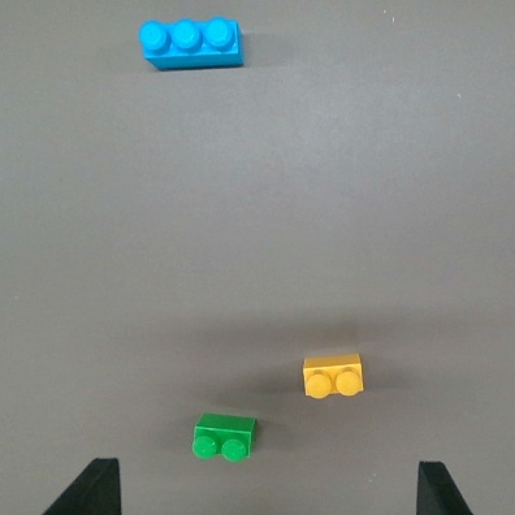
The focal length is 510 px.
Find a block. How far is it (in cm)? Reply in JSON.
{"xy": [185, 44], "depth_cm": 47.4}
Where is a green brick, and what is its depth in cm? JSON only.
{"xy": [225, 435], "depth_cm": 53.0}
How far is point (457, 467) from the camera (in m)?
0.59
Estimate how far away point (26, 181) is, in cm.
54.0
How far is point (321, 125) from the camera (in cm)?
52.3
